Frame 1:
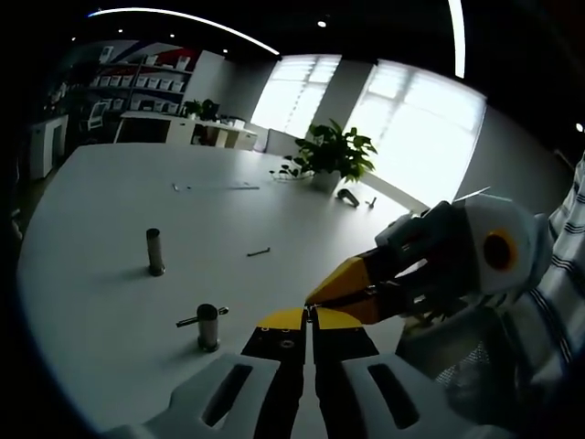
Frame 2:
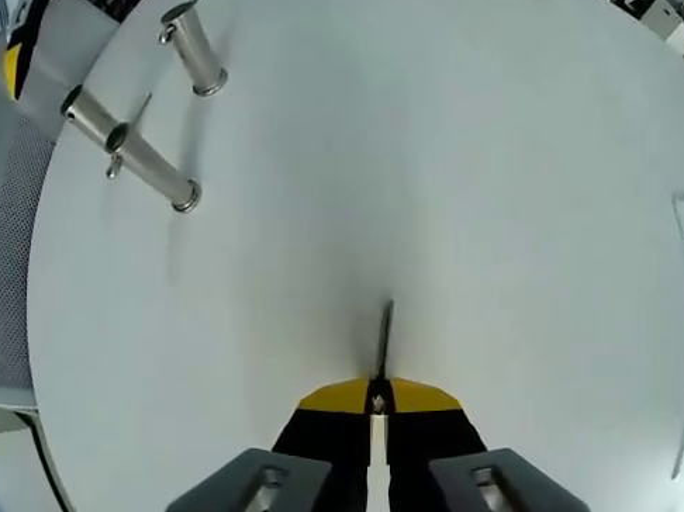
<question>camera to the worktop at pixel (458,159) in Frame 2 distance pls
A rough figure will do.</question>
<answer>14 cm</answer>
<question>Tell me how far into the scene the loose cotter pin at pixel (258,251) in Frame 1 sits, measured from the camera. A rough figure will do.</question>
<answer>35 cm</answer>
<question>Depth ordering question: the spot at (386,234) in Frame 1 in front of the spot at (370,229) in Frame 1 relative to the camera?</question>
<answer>yep</answer>
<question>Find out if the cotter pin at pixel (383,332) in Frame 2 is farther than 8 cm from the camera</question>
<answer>yep</answer>
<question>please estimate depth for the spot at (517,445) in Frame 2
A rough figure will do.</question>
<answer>11 cm</answer>
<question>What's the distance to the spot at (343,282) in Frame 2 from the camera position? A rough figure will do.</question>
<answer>13 cm</answer>
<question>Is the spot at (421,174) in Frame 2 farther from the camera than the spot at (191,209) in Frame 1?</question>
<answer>nope</answer>
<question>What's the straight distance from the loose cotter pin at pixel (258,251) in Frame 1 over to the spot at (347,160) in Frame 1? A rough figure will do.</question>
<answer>72 cm</answer>
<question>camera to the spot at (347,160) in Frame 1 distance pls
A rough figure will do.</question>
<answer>90 cm</answer>
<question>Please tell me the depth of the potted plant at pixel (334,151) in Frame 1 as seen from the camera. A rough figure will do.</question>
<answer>89 cm</answer>
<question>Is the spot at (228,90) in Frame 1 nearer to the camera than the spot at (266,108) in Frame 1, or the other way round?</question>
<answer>the spot at (266,108) in Frame 1</answer>
